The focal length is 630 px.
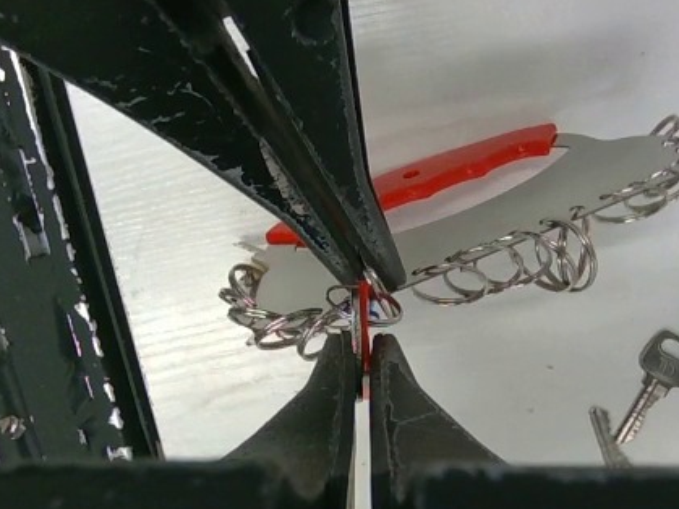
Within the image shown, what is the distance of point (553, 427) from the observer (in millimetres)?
264

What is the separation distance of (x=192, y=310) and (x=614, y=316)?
17.6 cm

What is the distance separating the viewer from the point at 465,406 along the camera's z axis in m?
0.266

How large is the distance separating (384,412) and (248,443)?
2.1cm

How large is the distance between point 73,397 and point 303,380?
0.327ft

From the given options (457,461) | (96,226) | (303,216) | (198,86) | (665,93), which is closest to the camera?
(457,461)

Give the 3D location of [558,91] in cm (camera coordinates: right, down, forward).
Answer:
(8.6, -6.4, 24.5)

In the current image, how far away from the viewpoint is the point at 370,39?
0.247 meters

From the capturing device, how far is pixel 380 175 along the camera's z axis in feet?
0.831

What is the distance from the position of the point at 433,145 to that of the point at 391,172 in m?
0.020

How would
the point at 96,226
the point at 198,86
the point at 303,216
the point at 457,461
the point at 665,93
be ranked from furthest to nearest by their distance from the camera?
1. the point at 96,226
2. the point at 665,93
3. the point at 303,216
4. the point at 198,86
5. the point at 457,461

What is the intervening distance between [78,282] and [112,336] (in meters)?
0.026

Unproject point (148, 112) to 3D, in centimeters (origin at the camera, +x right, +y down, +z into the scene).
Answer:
(-3.1, -2.3, 10.4)

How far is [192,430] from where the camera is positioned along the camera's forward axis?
27.5 cm

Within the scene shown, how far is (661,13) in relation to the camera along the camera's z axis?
0.238m

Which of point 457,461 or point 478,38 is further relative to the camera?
point 478,38

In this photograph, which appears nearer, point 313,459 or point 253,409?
point 313,459

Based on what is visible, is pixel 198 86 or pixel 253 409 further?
pixel 253 409

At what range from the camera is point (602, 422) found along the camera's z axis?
26.2cm

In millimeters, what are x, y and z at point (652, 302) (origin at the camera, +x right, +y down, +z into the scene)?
(130, 20, 254)

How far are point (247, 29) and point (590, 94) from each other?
18.8cm

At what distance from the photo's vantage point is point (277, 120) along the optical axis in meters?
0.115

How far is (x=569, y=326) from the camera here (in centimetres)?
25.8
